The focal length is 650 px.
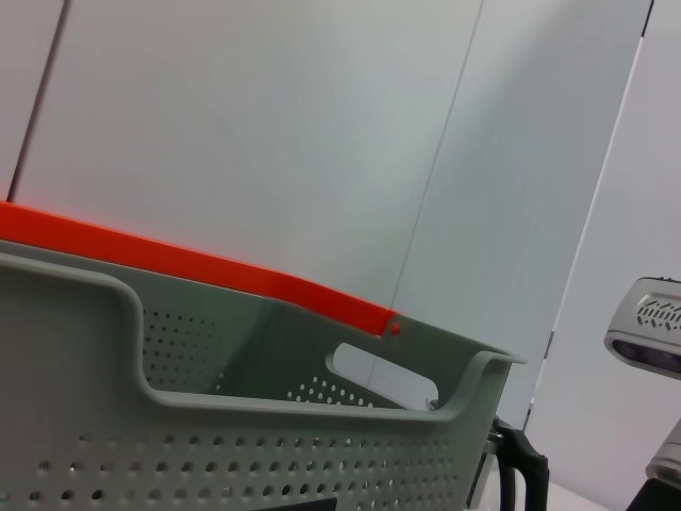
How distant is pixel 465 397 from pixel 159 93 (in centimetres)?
29.9

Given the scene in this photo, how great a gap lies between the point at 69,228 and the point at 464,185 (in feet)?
1.45

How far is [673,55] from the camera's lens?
2.994 feet

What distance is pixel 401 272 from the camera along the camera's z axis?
0.70 metres

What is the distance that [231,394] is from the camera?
0.54m

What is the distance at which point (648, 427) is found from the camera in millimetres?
862

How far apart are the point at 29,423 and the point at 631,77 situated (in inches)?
37.68

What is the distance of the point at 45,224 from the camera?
434 mm

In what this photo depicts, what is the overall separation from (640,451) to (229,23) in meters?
0.75

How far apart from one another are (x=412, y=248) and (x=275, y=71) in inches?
10.20

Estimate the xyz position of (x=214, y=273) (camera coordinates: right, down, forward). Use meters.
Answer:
(-0.096, 0.011, 0.523)

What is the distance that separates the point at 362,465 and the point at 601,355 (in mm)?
706

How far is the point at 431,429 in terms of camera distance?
34.1 centimetres

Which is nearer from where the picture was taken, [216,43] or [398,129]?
[216,43]

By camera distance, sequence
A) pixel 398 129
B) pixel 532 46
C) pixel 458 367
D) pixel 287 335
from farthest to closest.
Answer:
pixel 532 46 > pixel 398 129 > pixel 287 335 > pixel 458 367

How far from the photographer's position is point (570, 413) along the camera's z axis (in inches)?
36.52

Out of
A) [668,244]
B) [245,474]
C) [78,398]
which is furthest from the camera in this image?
[668,244]

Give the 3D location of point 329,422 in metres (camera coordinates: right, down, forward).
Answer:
(-0.002, 0.071, 0.283)

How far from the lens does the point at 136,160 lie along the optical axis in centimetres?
46.8

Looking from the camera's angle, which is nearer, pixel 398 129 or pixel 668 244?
pixel 398 129

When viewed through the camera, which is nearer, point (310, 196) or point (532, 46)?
point (310, 196)

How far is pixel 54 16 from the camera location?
407mm

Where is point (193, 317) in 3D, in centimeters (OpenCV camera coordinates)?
(-11.1, 4.6, 51.4)
